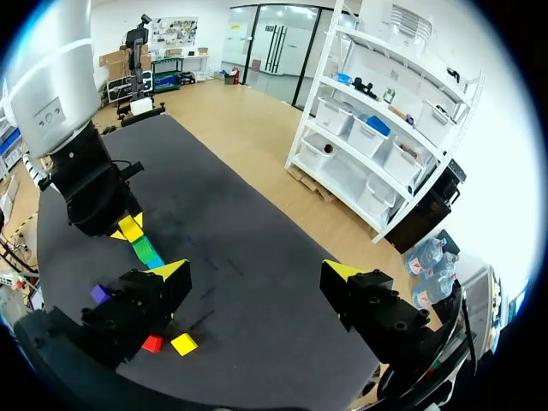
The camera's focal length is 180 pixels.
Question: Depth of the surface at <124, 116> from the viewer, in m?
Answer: about 1.664 meters

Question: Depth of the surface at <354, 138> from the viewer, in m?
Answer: about 1.150 meters

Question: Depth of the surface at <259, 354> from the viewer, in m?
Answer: about 0.228 meters

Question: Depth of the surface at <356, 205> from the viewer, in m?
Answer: about 1.381 meters

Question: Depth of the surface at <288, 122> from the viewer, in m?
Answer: about 2.534 meters

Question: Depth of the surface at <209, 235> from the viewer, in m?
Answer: about 0.369 meters

